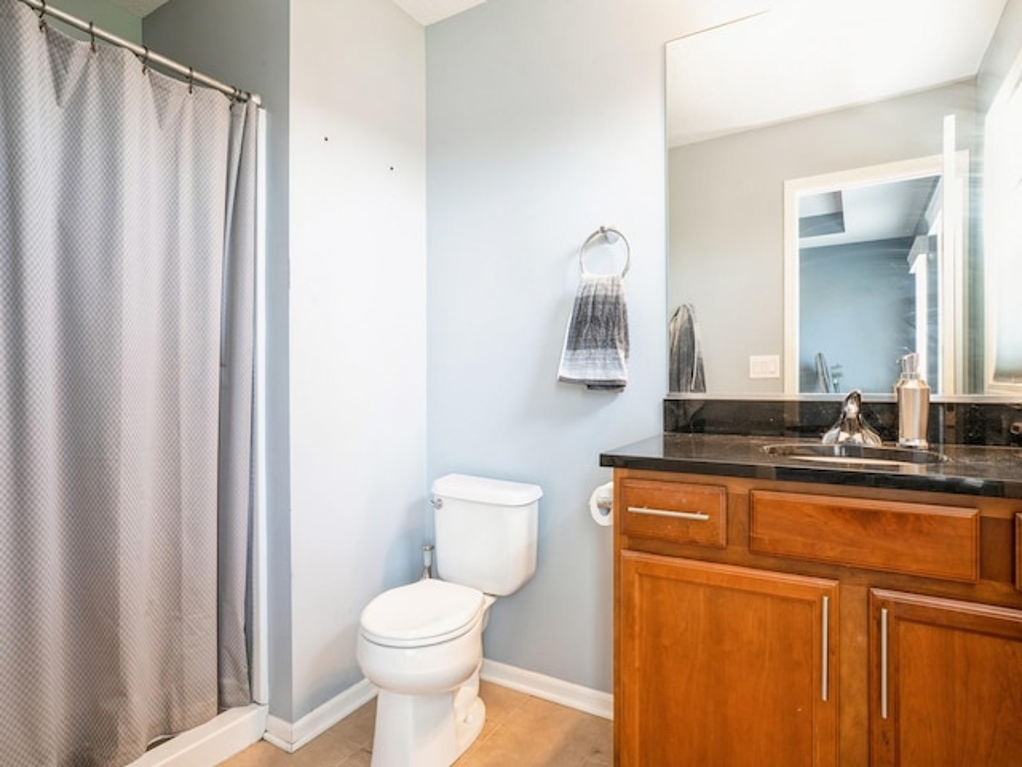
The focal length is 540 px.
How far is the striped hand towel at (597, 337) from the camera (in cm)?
170.2
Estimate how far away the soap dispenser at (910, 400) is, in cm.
132.8
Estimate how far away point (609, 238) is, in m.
1.775
